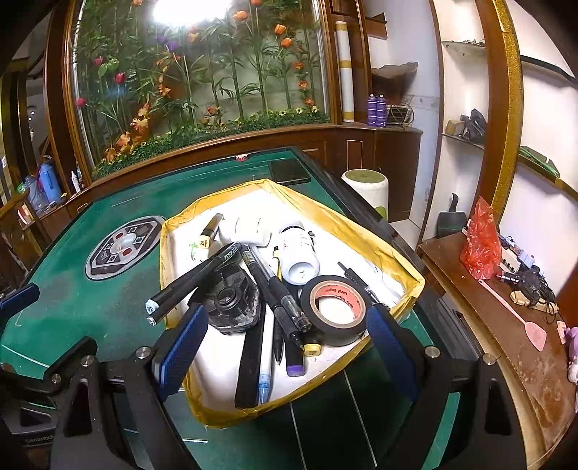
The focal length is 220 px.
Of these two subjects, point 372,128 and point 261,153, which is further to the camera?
point 372,128

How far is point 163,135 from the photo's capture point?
1.159 meters

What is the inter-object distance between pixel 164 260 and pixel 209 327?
0.099 m

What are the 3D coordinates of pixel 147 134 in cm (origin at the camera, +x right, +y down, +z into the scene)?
(-90.8, -70.5, 109.9)

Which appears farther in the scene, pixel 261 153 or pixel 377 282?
pixel 261 153

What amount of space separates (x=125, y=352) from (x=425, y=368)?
0.824ft

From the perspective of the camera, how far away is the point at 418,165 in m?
1.344

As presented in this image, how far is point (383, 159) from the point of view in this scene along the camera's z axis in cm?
128.8

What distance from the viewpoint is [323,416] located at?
0.120 m

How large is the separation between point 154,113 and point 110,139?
39.4 cm

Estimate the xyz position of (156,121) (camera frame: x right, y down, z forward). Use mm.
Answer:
(-837, -773, 1074)

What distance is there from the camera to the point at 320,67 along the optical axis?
1102 mm

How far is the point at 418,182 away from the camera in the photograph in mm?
1399

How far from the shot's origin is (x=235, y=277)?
0.203 m

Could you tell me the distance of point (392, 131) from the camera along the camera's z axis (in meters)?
1.176

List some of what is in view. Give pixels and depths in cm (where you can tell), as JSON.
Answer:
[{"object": "round control panel", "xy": [123, 248], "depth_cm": 32.0}, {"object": "dark phone", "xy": [289, 172], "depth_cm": 48.0}, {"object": "white bottle", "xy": [298, 253], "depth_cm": 18.9}, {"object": "red bag", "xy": [481, 239]}, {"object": "wooden side table", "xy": [506, 325]}]

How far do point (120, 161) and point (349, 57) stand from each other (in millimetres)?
1733
